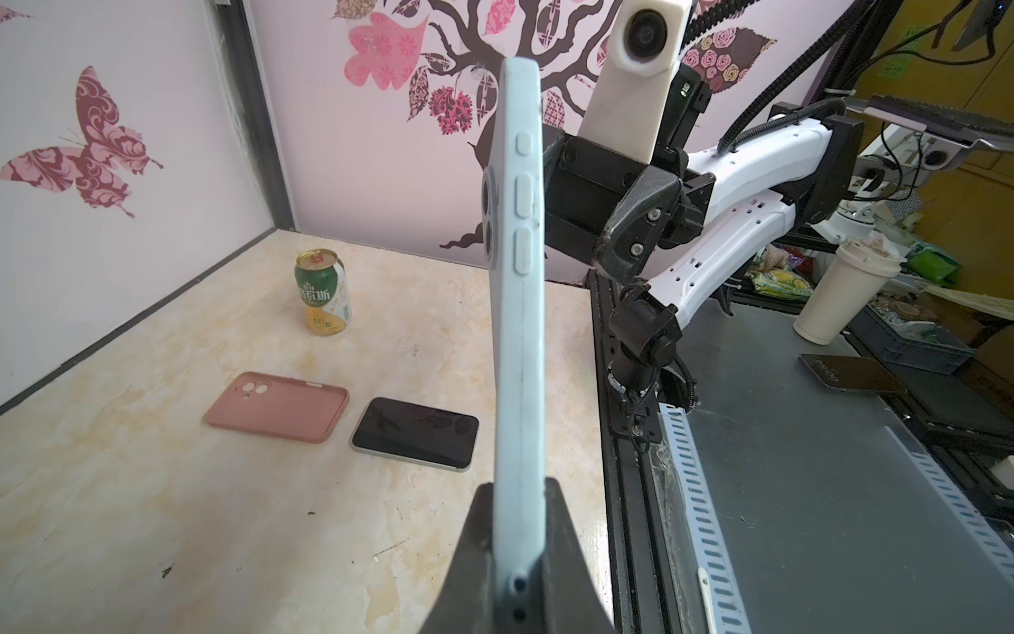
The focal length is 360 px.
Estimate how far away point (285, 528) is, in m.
0.36
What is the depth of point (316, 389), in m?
0.48
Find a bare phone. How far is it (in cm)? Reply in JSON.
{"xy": [410, 432], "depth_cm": 45.0}
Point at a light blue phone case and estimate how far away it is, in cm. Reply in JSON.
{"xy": [512, 179], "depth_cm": 9.1}
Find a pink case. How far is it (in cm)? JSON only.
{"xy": [276, 406], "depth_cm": 45.8}
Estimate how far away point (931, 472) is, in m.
0.51
